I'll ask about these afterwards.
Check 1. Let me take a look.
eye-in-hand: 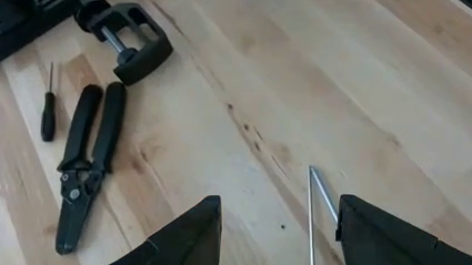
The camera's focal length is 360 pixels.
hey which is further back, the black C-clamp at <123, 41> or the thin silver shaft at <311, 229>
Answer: The black C-clamp
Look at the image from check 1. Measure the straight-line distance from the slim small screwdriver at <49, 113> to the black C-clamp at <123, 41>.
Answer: Approx. 4.0 inches
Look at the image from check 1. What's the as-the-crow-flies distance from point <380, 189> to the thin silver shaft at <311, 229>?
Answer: Approx. 2.4 inches
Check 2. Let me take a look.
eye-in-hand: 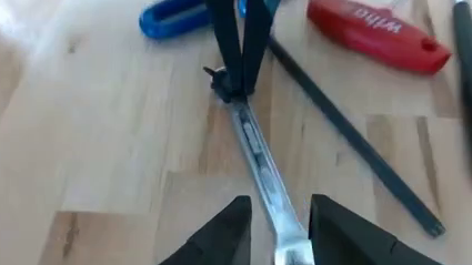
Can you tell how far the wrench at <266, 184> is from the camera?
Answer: Approx. 5.6 inches
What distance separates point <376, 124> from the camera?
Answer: Approx. 6.1 inches
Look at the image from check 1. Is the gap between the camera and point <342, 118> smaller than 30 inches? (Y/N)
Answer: Y
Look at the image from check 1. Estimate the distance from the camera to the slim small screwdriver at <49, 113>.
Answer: Approx. 14.3 inches
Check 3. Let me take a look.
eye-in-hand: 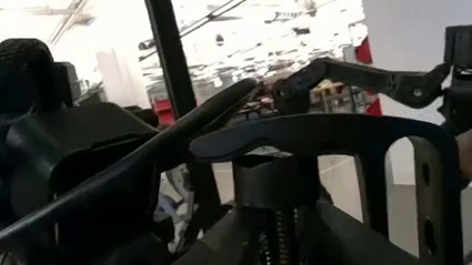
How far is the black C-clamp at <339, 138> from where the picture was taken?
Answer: Approx. 3.7 inches
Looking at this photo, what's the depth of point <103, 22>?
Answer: Approx. 159.1 inches
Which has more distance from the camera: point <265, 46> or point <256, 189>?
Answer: Point <265, 46>
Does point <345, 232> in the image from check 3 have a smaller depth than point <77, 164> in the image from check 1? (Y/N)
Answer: Y
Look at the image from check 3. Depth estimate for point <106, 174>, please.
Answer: Approx. 5.9 inches
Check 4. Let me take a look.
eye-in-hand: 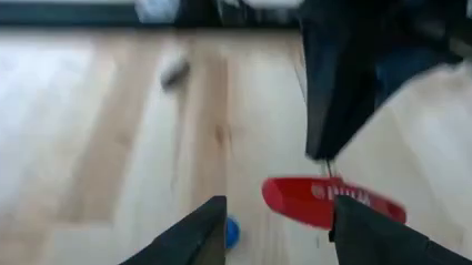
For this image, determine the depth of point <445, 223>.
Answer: Approx. 10.7 inches
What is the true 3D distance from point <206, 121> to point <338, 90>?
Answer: Approx. 8.5 inches
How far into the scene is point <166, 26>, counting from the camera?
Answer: Approx. 20.5 inches
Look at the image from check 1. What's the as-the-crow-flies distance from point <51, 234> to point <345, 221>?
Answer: Approx. 11.6 inches
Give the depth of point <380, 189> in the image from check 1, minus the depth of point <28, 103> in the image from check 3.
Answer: 3.5 inches
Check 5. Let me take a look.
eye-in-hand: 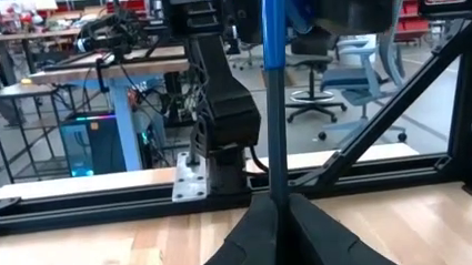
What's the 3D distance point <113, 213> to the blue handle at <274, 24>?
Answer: Approx. 18.5 inches
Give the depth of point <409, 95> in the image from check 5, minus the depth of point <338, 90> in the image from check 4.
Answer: 12.5 inches
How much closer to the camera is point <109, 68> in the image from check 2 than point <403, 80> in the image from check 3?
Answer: 10.7 inches
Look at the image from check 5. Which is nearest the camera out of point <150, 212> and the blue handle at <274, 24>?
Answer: The blue handle at <274, 24>
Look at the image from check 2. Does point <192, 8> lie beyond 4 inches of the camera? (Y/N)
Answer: Y
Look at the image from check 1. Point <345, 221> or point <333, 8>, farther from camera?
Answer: Point <333, 8>
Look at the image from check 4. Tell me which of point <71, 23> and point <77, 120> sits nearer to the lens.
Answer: Point <77, 120>
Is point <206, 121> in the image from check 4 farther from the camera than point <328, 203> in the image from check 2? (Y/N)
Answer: Y
